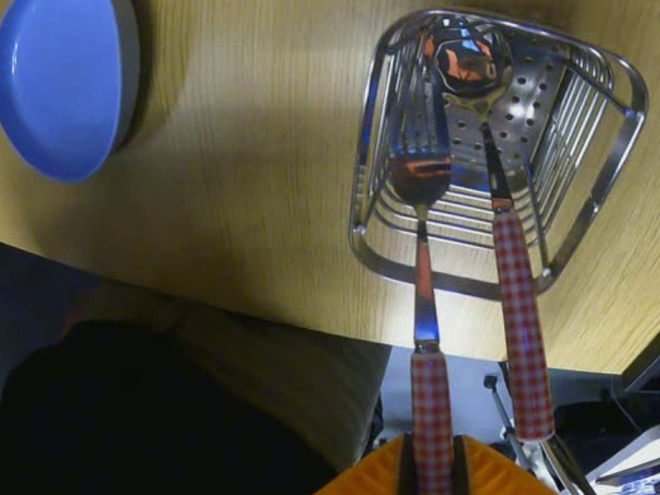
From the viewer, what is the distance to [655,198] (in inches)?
7.09

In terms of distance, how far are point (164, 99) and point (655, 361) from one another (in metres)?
0.423

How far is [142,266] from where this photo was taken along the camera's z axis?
39.7 cm

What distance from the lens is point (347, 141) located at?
228 millimetres

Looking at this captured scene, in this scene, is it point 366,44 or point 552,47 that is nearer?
point 552,47

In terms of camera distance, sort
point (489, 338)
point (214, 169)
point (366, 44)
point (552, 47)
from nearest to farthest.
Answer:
point (552, 47) → point (366, 44) → point (214, 169) → point (489, 338)

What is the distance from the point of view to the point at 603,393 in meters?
0.724

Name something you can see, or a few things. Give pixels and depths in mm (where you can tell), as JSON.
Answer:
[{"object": "red-and-white checked handle", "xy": [521, 308]}, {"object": "square chrome wire cutlery holder", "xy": [615, 167]}, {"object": "round blue plate", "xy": [56, 68]}, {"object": "matching checked handle", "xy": [432, 432], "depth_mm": 109}]

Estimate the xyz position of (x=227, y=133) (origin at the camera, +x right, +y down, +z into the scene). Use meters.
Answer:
(-0.068, -0.082, 0.251)

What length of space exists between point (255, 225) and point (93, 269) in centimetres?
28.1

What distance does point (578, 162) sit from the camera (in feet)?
0.589

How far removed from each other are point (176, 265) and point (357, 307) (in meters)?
0.177

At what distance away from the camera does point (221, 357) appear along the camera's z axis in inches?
14.36

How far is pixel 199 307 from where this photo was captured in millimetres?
411

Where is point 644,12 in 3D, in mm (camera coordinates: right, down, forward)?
(132, -133, 120)

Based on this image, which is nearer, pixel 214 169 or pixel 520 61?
pixel 520 61

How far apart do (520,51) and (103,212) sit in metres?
0.368

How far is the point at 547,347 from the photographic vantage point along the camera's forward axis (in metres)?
0.290
